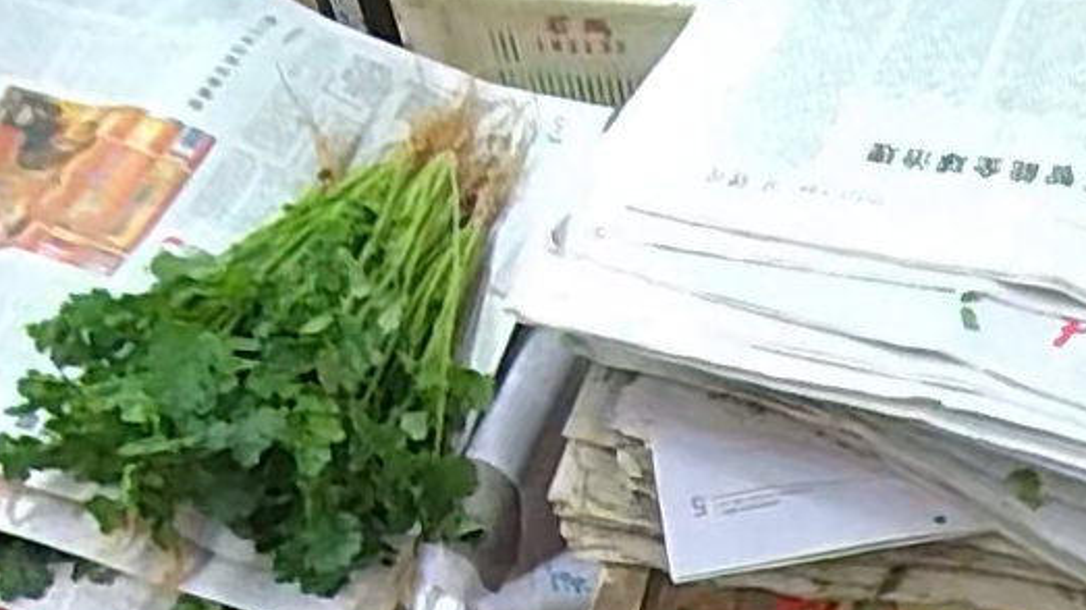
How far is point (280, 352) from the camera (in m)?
0.575
